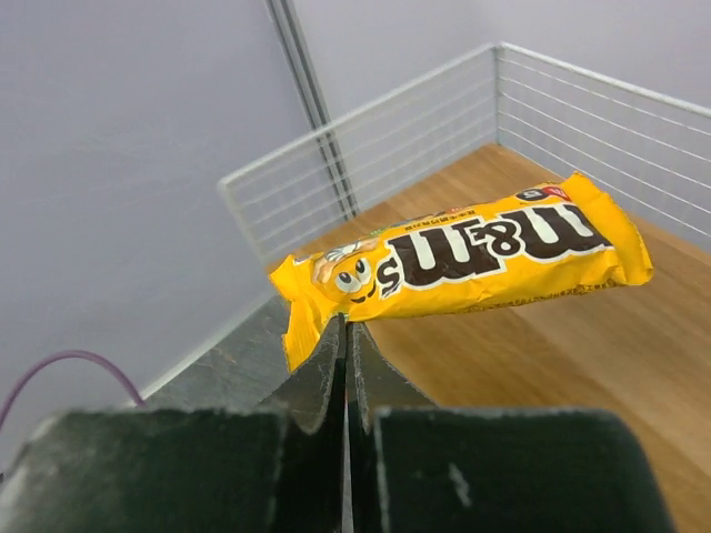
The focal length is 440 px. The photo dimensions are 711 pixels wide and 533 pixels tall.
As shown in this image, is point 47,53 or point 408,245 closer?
point 408,245

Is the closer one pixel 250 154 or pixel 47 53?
pixel 47 53

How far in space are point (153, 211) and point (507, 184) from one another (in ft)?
1.968

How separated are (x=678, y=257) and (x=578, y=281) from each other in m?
0.119

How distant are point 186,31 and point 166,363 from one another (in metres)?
0.566

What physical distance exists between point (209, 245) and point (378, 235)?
2.284 feet

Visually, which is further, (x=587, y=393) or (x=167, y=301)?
(x=167, y=301)

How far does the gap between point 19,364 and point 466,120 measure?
75.6 cm

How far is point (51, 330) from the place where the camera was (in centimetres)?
68.3

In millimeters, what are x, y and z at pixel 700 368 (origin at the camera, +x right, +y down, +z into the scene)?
(143, 41, 177)

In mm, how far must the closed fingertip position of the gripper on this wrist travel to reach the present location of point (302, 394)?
66

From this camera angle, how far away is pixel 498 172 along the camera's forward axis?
0.942 feet

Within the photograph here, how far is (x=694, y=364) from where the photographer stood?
0.178m

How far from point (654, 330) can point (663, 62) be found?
0.253 meters

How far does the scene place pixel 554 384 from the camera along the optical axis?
186mm

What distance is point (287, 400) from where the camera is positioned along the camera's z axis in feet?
0.265

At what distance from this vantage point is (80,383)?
2.474 ft

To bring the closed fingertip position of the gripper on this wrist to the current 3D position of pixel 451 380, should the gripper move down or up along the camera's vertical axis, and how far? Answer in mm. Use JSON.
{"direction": "down", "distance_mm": 31}

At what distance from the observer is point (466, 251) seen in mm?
139

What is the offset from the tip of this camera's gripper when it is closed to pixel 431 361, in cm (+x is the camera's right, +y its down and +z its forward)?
(3.9, 2.4, 5.8)

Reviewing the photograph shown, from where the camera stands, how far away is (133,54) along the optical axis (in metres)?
0.585

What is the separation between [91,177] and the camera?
622mm

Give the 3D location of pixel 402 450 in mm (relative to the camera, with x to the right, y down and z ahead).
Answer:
(4, 13, 32)

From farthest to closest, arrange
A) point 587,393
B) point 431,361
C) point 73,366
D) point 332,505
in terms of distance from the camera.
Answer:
1. point 73,366
2. point 431,361
3. point 587,393
4. point 332,505

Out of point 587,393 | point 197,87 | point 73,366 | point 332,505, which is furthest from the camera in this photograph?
point 73,366

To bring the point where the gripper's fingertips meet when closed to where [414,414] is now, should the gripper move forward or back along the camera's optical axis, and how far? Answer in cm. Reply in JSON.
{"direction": "back", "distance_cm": 11.6}

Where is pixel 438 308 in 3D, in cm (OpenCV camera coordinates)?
(2.6, 1.3, 13.5)
